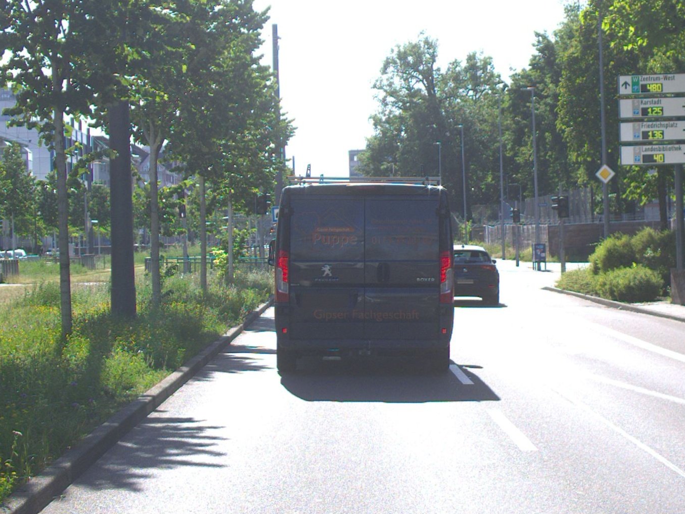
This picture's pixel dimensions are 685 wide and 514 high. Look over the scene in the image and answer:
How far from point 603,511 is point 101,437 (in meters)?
4.11

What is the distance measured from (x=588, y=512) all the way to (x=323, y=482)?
1922 mm

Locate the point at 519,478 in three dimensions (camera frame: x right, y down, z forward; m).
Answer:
(1.14, 1.42, 11.07)

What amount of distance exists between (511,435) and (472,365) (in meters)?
7.46

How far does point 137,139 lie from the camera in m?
25.0

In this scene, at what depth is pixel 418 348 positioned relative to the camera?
61.3 ft

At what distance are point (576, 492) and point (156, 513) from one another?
2.57m

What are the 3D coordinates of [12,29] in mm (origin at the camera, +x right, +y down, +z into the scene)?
(-3697, -2527, 19383)

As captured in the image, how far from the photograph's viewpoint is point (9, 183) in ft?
252

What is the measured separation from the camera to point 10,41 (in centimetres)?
1932

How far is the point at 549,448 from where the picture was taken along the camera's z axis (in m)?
12.6

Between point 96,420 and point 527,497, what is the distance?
4245mm

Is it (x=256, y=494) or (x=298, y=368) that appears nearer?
(x=256, y=494)

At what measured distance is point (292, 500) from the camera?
10.2 meters

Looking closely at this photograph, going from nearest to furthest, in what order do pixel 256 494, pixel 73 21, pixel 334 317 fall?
pixel 256 494, pixel 334 317, pixel 73 21

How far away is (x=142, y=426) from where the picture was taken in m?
13.4

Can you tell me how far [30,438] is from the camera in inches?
360

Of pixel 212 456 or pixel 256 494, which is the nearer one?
pixel 256 494

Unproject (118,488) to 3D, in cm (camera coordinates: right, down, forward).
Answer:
(-138, 141, 1063)

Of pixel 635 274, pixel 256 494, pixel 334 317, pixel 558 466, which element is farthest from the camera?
pixel 635 274

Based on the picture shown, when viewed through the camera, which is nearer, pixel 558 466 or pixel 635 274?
pixel 558 466

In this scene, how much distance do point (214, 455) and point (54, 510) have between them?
2.78m

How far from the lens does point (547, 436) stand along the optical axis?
13461 millimetres
